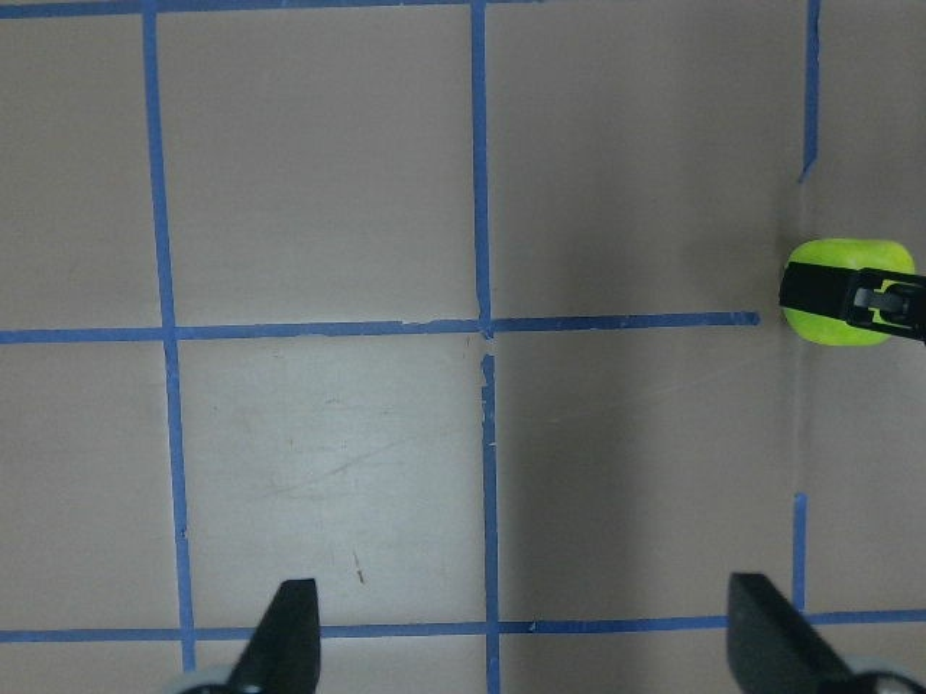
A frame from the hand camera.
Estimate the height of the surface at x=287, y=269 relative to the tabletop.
Its height is 0.0cm.
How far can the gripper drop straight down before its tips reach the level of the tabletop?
I'd estimate 35.1cm.
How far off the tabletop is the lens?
The camera is at 50.5cm.
